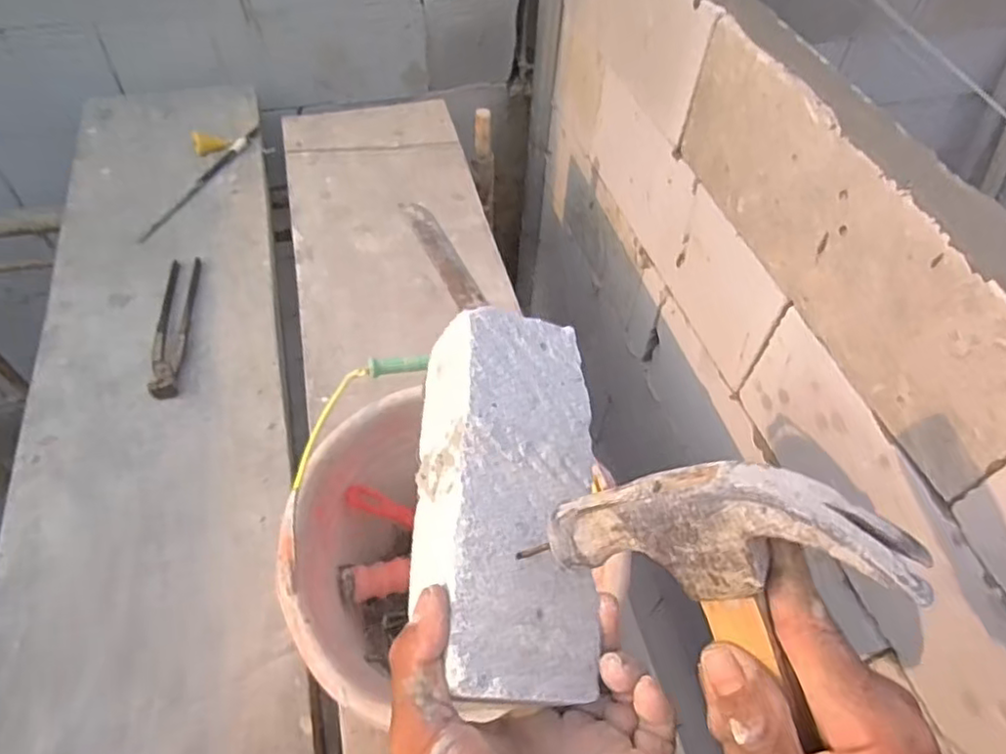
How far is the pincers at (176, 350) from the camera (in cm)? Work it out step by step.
Edge pixels: (195, 258), (167, 398)
Real size ≈ 19.2 cm
Size in pixels = √((195 - 167)² + (398 - 258)²) = 143 px
Focal length ≈ 650 px
Distance = focal length × real size / size in pixels = 650 × 19.2 / 143 = 87.3 cm
